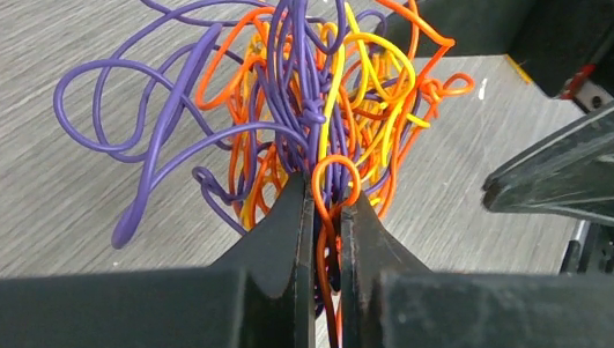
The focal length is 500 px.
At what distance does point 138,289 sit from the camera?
0.115 ft

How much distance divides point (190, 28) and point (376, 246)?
225mm

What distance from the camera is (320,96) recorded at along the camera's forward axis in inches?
5.46

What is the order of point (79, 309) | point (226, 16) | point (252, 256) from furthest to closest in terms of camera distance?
point (226, 16), point (252, 256), point (79, 309)

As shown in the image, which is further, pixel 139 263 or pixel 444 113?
pixel 444 113

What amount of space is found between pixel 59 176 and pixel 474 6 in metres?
0.195

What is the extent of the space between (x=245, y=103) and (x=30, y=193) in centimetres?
11.6

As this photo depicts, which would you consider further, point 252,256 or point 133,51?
point 133,51

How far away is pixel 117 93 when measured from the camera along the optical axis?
0.822 feet

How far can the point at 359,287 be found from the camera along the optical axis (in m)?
0.073

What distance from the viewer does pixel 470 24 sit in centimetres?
20.9

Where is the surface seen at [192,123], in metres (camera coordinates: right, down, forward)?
(-0.060, -0.027, 0.268)

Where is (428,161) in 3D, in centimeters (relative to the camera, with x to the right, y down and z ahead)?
(8.9, -0.9, 35.9)

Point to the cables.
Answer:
(313, 88)

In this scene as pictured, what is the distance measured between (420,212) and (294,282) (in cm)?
27.5

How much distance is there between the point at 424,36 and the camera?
20.0cm

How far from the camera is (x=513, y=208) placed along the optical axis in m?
0.150

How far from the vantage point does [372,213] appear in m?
0.115
